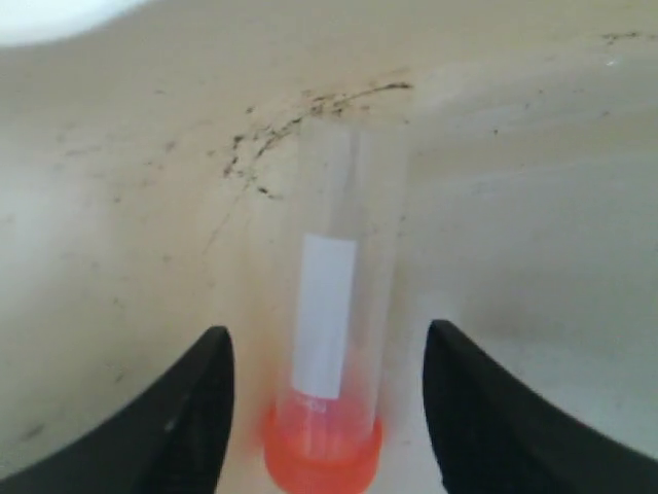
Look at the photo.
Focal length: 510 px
i need the depth for point (90, 438)
[metres] Leave out the unit. 0.072
Camera distance of point (568, 248) (metres)? Leave out the unit. 0.122
What is the Euclidean distance between point (217, 359) and point (90, 438) (metres)? Leave out the unit. 0.036
